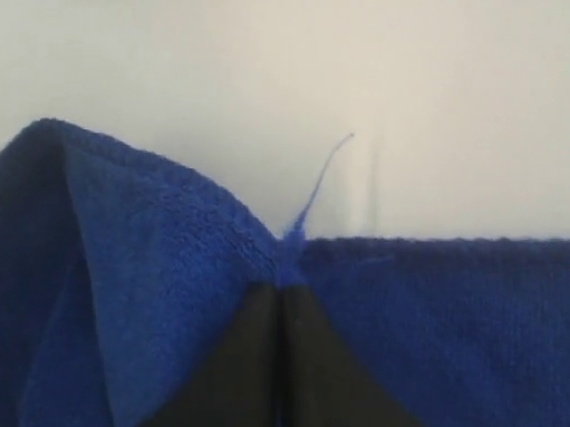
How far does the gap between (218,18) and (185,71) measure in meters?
0.020

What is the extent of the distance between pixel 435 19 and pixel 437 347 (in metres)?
0.080

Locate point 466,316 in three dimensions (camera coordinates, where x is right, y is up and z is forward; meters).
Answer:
(0.040, -0.022, 0.124)

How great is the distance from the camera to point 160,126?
0.181 metres

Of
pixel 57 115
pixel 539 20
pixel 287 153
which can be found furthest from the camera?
pixel 57 115

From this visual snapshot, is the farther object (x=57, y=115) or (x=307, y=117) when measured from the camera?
(x=57, y=115)

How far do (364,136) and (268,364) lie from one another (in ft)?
0.247

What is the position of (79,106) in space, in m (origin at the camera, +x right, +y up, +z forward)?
(-0.077, 0.040, 0.203)

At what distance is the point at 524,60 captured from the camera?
0.127 metres

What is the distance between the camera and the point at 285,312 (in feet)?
0.336

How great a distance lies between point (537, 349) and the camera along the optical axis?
0.116 m

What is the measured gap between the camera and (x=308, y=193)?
0.149 metres

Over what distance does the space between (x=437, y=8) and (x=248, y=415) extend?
0.112m

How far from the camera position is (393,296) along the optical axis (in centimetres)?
13.1

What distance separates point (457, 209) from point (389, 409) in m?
0.066

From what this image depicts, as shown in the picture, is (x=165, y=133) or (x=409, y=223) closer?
(x=409, y=223)

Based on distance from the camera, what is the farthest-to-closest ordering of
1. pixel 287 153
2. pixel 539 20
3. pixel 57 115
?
pixel 57 115 > pixel 287 153 > pixel 539 20

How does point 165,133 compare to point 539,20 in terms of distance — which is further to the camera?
point 165,133

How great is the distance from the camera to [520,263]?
0.121 meters

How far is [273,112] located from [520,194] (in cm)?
7.1

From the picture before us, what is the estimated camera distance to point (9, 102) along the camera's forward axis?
8.90 inches

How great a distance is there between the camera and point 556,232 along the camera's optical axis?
119 mm

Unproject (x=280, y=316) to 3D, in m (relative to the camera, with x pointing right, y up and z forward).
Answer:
(-0.001, -0.019, 0.101)
